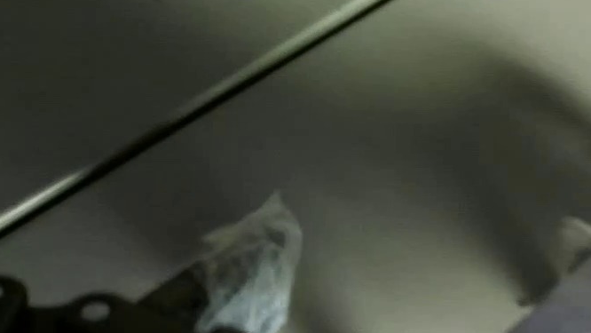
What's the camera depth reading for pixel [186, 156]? About 17.3 centimeters.
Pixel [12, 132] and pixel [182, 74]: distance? ~4.9 centimeters
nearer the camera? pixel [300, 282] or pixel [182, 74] It's pixel [300, 282].
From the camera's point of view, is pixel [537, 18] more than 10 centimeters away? yes
